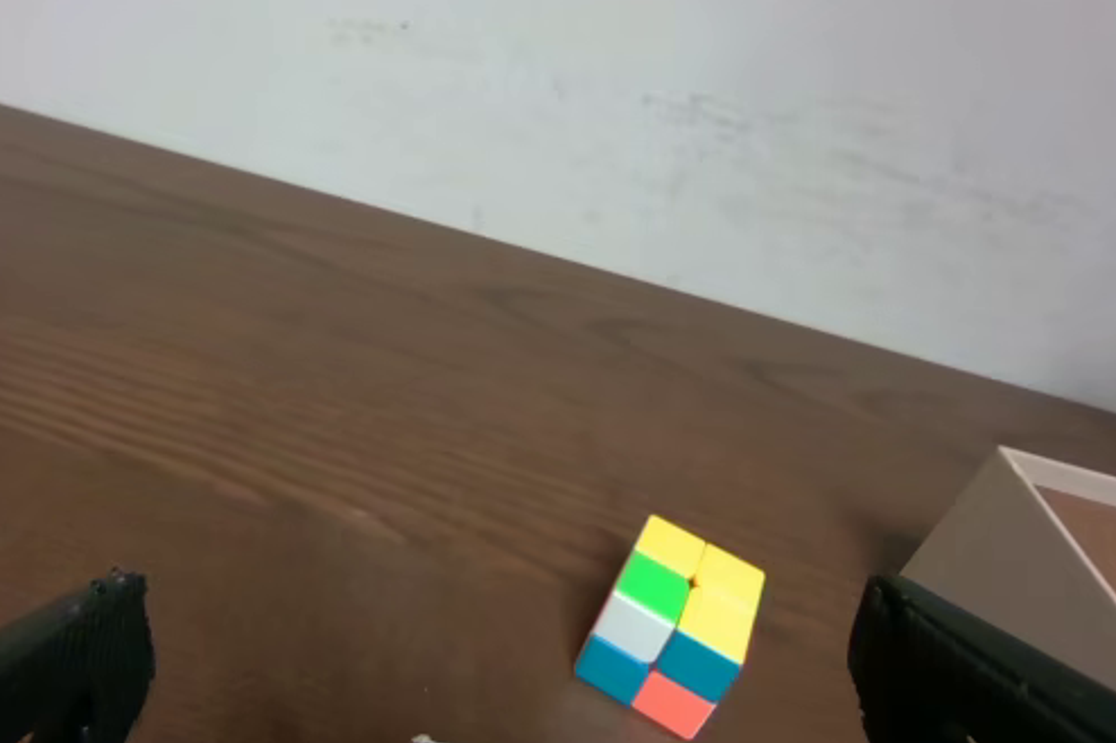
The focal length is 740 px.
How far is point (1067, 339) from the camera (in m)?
0.599
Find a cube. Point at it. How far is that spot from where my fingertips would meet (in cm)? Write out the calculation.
Where the fingertips would meet: at (483, 613), depth ≈ 9.5 cm
Cube: at (663, 653), depth ≈ 26.0 cm
Forward = object depth − fingertip depth = 26.0 − 9.5 = 16.5 cm
Right of the fingertips ≈ 6.2 cm
Down from the fingertips ≈ 7.3 cm
Straight-line distance = √(forward² + right² + down²) = √(16.5² + 6.2² + 7.3²) = 19.1 cm
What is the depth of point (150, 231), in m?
0.503
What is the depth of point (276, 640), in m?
0.269
